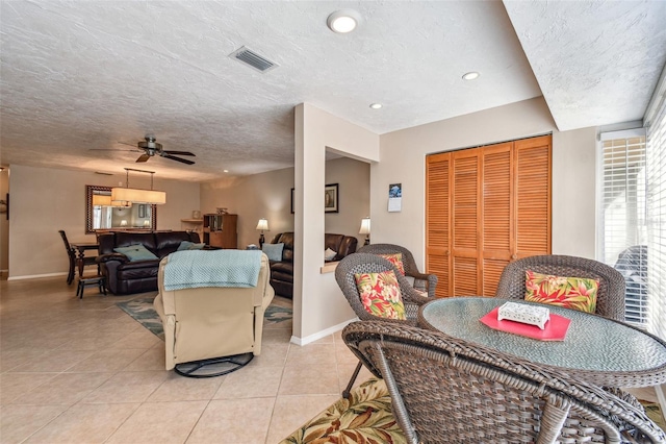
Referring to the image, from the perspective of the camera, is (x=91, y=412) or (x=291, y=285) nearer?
(x=91, y=412)

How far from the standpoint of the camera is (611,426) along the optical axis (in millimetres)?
612

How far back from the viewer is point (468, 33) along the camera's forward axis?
193 centimetres

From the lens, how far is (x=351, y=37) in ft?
6.44

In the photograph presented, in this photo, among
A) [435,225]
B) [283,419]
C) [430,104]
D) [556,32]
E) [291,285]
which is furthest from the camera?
[291,285]

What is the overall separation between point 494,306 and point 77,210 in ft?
29.3

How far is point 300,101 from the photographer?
9.96 feet

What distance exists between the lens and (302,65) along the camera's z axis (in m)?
2.33

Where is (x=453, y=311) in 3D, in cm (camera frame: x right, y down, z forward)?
(71, 52, 176)

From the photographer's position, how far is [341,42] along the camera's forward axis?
2021 millimetres

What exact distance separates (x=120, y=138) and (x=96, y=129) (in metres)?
0.42

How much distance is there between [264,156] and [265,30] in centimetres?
388

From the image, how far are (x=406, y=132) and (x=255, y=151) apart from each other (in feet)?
8.96

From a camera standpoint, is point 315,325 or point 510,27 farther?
point 315,325

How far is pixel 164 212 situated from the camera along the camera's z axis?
8461mm

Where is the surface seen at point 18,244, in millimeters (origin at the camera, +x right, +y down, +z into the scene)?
(-6707, 477, 6355)

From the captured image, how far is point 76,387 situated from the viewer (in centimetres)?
222

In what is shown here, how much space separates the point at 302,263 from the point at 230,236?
5.40 meters

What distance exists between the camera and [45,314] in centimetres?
397

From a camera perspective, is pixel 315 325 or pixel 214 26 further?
pixel 315 325

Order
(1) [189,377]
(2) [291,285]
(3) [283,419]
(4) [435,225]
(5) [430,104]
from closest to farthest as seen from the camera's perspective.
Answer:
(3) [283,419], (1) [189,377], (5) [430,104], (4) [435,225], (2) [291,285]

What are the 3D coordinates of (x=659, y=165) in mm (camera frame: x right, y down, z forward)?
(2348, -408, 2146)

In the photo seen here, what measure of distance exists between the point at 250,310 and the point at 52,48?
2.40 metres
